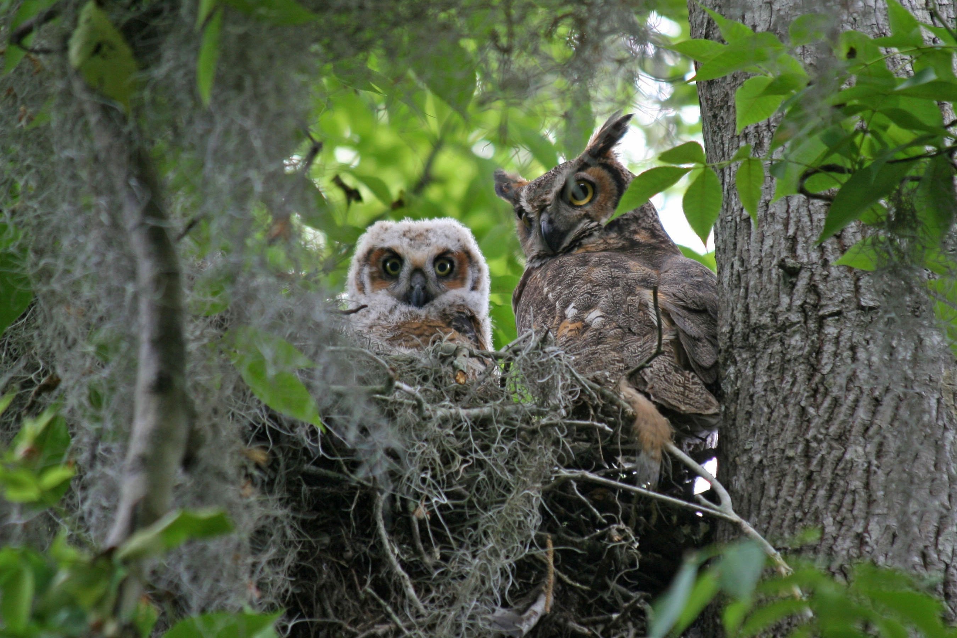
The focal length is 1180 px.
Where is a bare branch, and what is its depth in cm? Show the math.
Pixel: (393, 558)
Opposite edges: (375, 493), (423, 615)
Size in the image = √((423 − 375)² + (615 − 493)²) = 131 px
Physical size ≈ 13.0 cm
Distance from the camera = focal length × physical size / size in the image = 1180 × 13.0 / 131 = 117.1 cm
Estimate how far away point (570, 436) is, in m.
1.335
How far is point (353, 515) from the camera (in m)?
1.239
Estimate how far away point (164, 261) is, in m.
0.871
